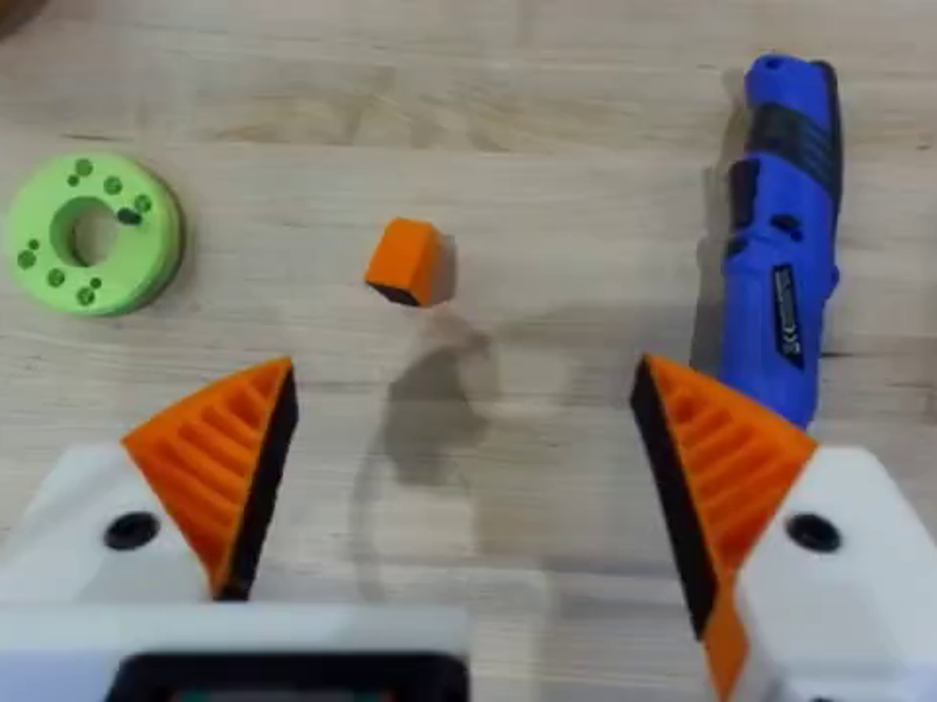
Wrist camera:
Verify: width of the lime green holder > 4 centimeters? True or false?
True
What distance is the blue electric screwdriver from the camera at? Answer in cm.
35.0 centimeters
